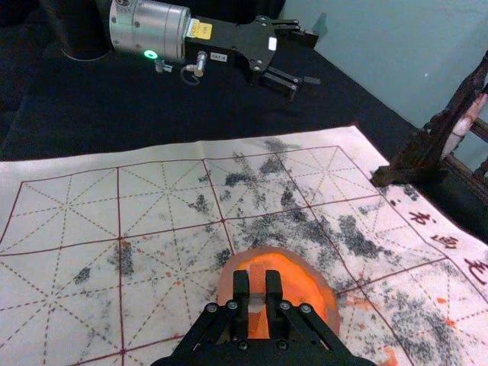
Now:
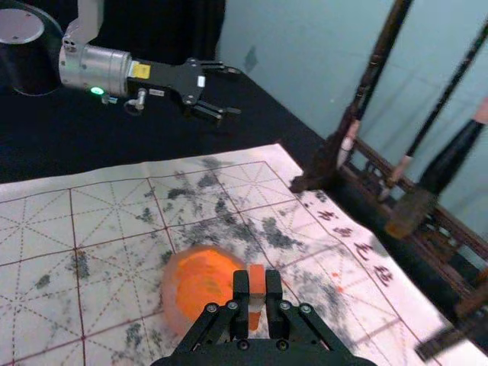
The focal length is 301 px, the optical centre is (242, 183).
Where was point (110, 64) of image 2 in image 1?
[167, 21]
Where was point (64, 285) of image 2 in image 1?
[105, 282]
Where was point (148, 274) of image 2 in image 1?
[201, 277]
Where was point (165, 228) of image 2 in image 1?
[222, 220]
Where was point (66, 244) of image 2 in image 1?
[110, 232]
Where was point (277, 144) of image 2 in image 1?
[354, 127]
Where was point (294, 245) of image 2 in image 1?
[381, 255]
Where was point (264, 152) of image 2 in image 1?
[338, 136]
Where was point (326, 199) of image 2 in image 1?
[418, 196]
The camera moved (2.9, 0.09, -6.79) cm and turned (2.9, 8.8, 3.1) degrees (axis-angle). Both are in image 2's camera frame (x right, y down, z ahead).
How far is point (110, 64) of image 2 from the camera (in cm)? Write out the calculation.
Same point in image 1: (167, 21)
Lens distortion: small
With the camera's turn undone = (167, 21) rotated by (-2.9, -8.8, -3.1) degrees = (110, 38)
Parallax in y = 38 - 64 = -26 px
Pixels from centre = 38 - 183 = -145 px
Depth = (focal length * move down - pixels from centre * move ahead) / parallax = (301 * 0.09 - (-145) * (-6.79)) / (-26) = (27.09 - 984.55) / (-26) = -957.46 / (-26) = 36.8 cm
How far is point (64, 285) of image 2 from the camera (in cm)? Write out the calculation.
Same point in image 1: (105, 282)
Lens distortion: small
With the camera's turn undone = (105, 282) rotated by (-2.9, -8.8, -3.1) degrees = (48, 318)
Parallax in y = 318 - 285 = 33 px
Pixels from centre = 318 - 183 = 135 px
Depth = (focal length * move down - pixels from centre * move ahead) / parallax = (301 * 0.09 - 135 * (-6.79)) / 33 = (27.09 - (-916.65)) / 33 = 943.74 / 33 = 28.6 cm
